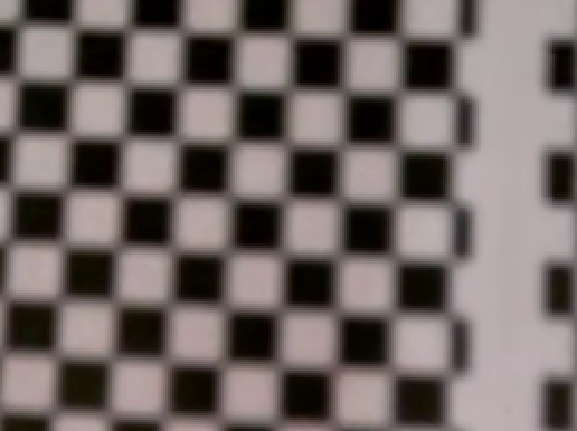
<question>Where along the depth axis is point (103, 56), counting from the camera?
[A] 21 cm [B] 10 cm</question>
<answer>[B]</answer>
<question>How far off is the checkerboard mat at (1, 215) from whoever took this picture?
[A] 5 cm [B] 9 cm [C] 2 cm [D] 18 cm</question>
<answer>[B]</answer>
<question>What's the camera's distance to point (396, 65)?
[A] 39 cm [B] 19 cm [C] 10 cm</question>
<answer>[C]</answer>
<question>What's the distance between the checkerboard mat at (1, 215) and point (103, 56)?
[A] 2 cm [B] 1 cm</question>
<answer>[A]</answer>
<question>Depth to point (184, 190), please.
[A] 14 cm [B] 9 cm</question>
<answer>[B]</answer>
<question>So how far away from us is point (526, 79) in this picture?
[A] 10 cm [B] 20 cm</question>
<answer>[A]</answer>
